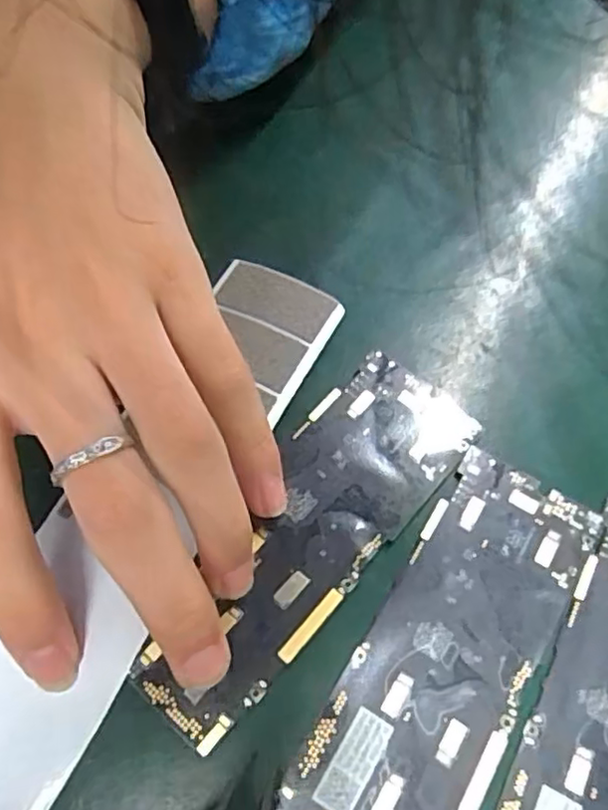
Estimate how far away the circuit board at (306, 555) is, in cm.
19.1
